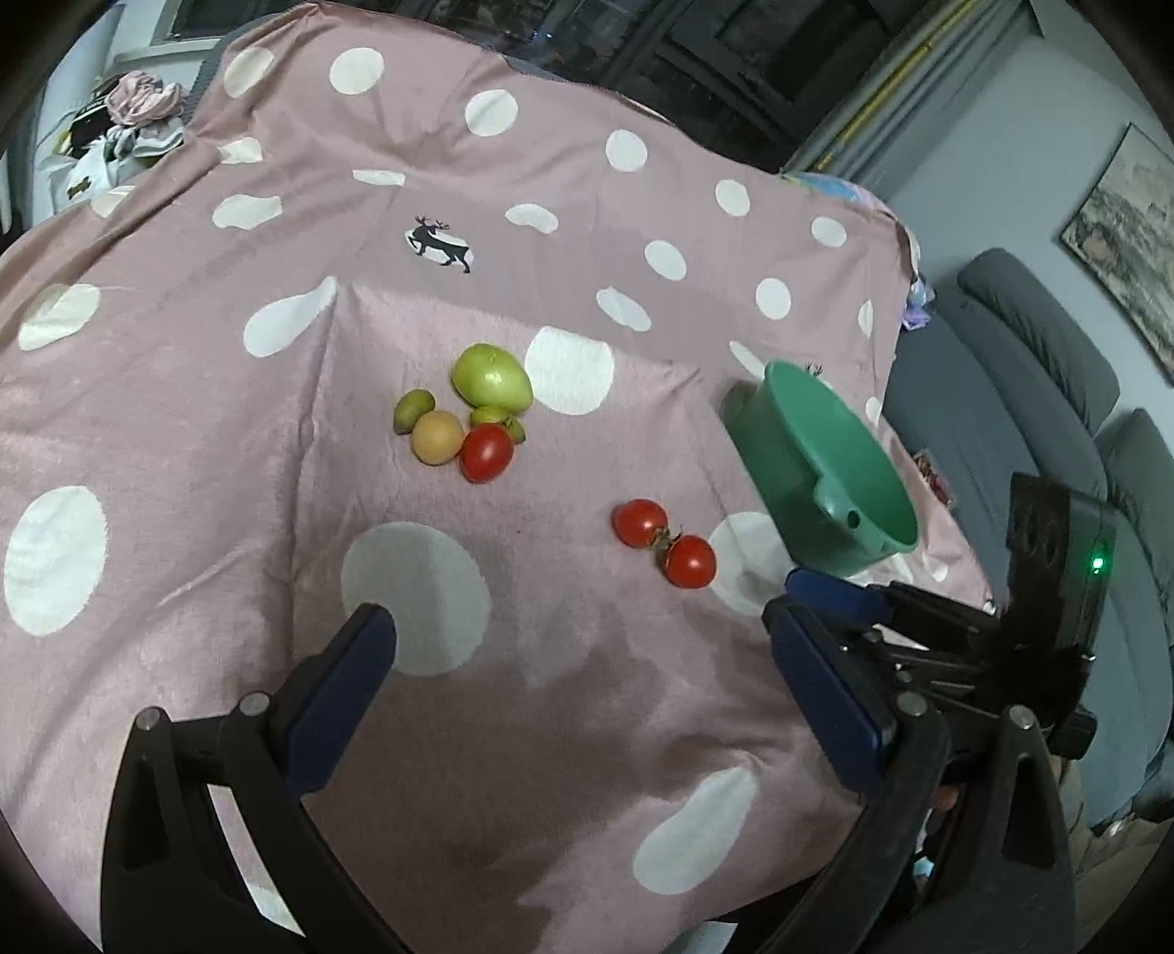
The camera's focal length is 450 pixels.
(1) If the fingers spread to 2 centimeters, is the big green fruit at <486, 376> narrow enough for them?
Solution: No
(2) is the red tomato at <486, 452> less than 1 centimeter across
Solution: No
